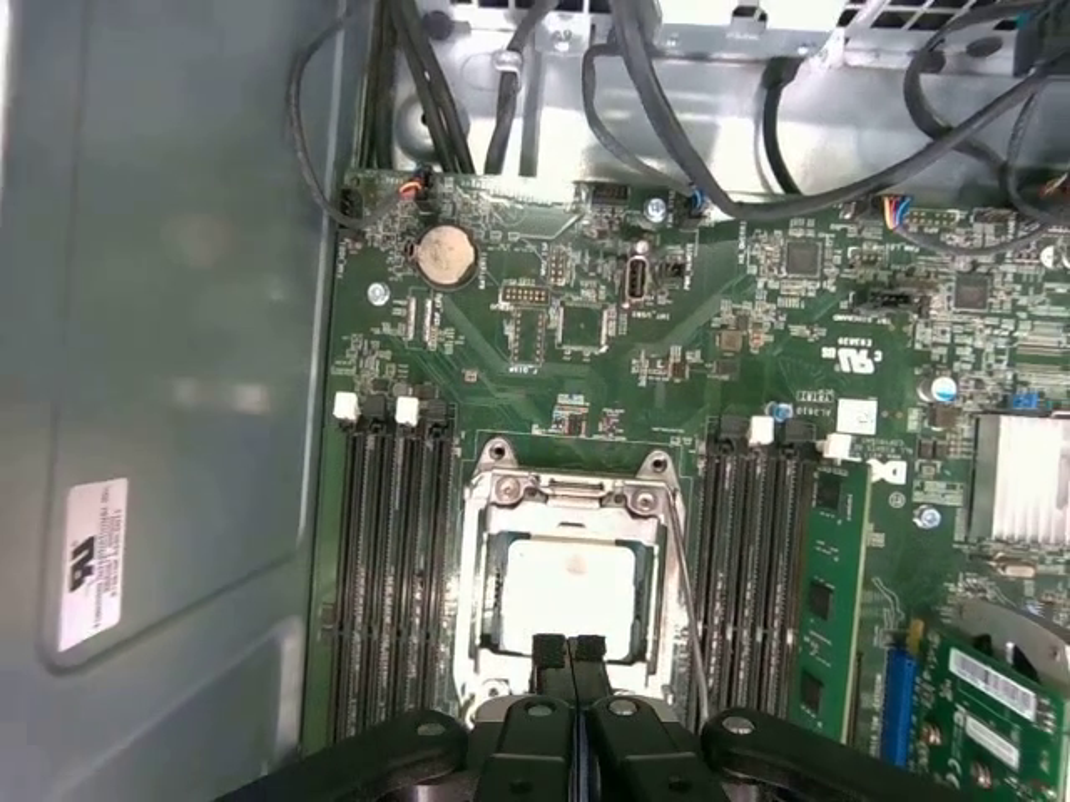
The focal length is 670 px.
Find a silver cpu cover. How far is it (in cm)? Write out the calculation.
Pixel: (565, 552)
Edges: (460, 572), (678, 583)
Span in the image = sqrt((678 - 460)^2 + (583 - 572)^2) = 218 px
Actual span: about 7.5 cm
Distance from the camera = focal length * actual span / span in the image = 670 * 7.5 / 218 = 23.1 cm
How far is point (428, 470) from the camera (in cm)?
23.2
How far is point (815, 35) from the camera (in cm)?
15.1
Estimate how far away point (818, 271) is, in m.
0.227
